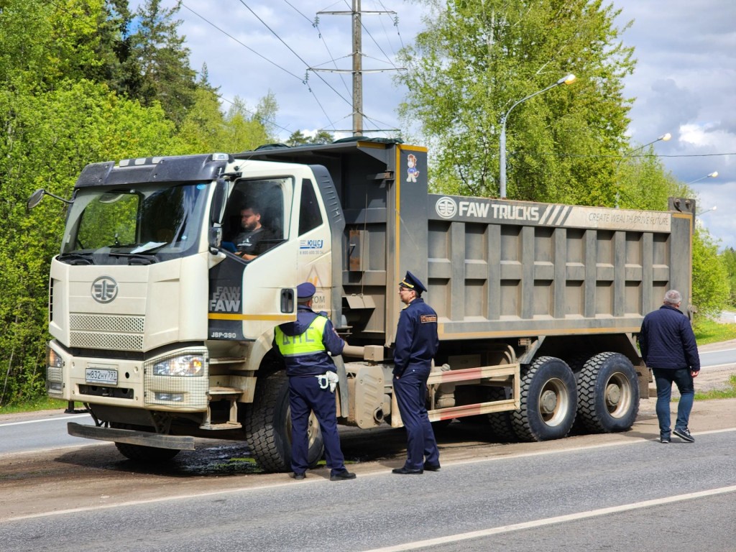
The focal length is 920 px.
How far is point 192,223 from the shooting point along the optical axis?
7.95 metres

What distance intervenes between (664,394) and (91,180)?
6777 mm

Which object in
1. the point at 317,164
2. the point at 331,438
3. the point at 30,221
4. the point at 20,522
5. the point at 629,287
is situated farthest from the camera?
the point at 30,221

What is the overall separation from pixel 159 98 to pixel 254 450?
4705 centimetres

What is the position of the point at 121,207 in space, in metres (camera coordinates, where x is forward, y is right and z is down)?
(8.58, -2.30, -0.64)

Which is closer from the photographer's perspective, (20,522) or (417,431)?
(20,522)

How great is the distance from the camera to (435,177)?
33.2 meters

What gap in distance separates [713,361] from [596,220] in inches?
714

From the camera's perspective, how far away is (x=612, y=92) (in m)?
37.2

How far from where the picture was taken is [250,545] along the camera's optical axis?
5.72 metres

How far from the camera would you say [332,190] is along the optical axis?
8914 mm

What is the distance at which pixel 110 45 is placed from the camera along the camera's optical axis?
130ft

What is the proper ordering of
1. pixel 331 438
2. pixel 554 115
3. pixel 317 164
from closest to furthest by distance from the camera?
pixel 331 438 < pixel 317 164 < pixel 554 115

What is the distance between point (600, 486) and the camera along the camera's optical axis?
7.70 m

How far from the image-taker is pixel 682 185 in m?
56.9

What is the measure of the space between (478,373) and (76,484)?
14.6 ft

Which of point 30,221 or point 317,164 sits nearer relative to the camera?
point 317,164

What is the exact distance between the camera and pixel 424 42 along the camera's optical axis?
33875 mm

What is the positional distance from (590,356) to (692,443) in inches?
74.3

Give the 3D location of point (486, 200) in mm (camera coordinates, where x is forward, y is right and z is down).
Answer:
(10234, 1329, -847)

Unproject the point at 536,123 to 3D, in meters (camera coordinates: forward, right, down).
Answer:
(32.44, 5.97, -5.41)

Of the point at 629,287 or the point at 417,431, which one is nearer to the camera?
the point at 417,431

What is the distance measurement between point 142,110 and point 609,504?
27655mm
